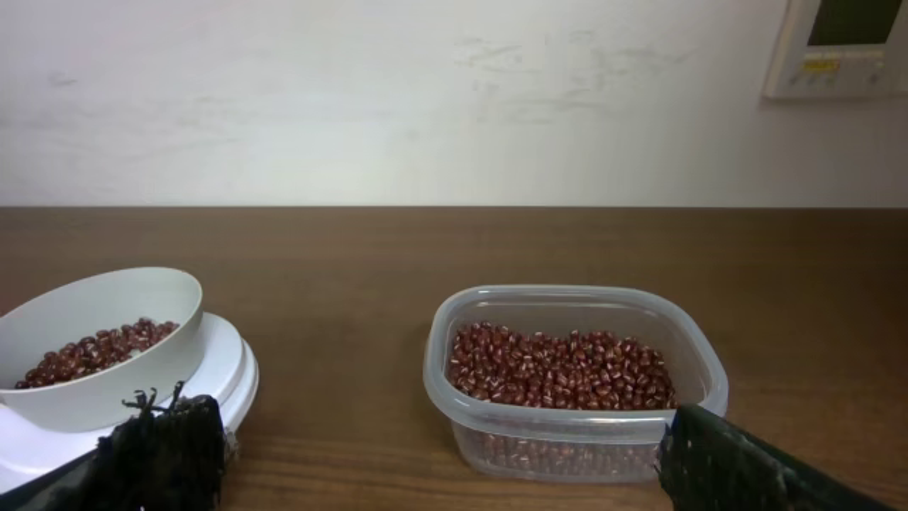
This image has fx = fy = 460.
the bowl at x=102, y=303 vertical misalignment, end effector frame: 9 cm down
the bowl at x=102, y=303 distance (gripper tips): 34 cm
